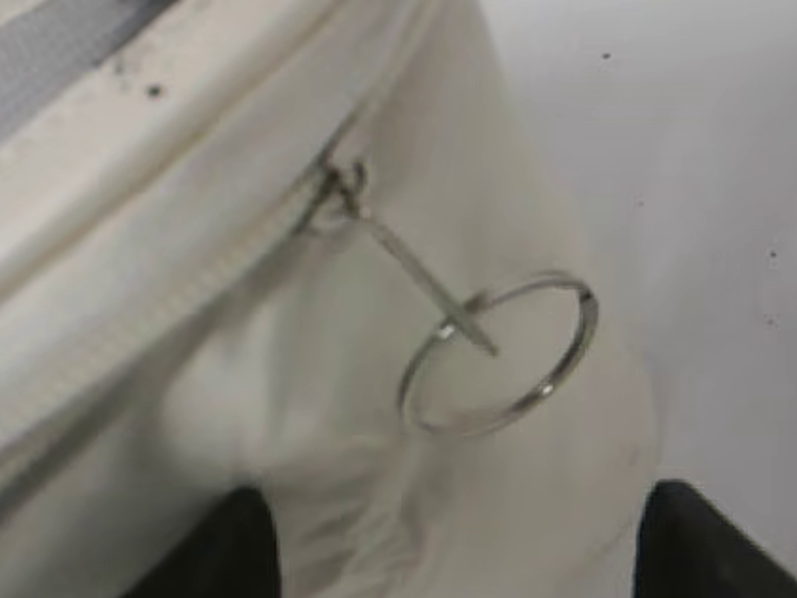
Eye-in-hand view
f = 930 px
1. The bag @ column 211, row 224, left or right of the fingertips, and how much? Answer in a sentence.
Measured sideways from the fingers, the position of the bag @ column 211, row 224 is 0.021 meters left.
